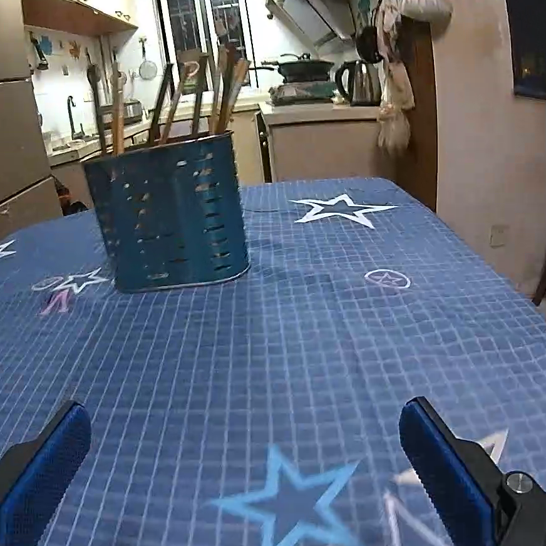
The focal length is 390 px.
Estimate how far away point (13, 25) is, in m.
0.826
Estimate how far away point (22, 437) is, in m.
0.218
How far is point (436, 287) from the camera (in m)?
0.313
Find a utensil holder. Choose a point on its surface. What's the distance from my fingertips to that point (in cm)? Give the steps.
Where the fingertips would meet: at (245, 395), depth ≈ 12.9 cm
Utensil holder: at (166, 202), depth ≈ 33.8 cm
Ahead = object depth - fingertip depth = 33.8 - 12.9 = 20.9 cm
Right of the fingertips ≈ -7.0 cm
Down from the fingertips ≈ -11.4 cm
Distance = √(ahead² + right² + down²) = √(20.9² + (-7.0)² + (-11.4)²) = 24.8 cm
